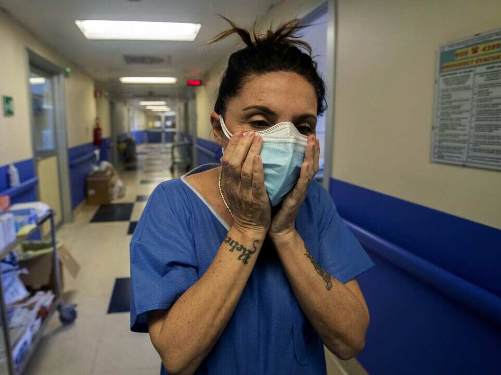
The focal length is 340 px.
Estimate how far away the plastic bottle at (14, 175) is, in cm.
305.5
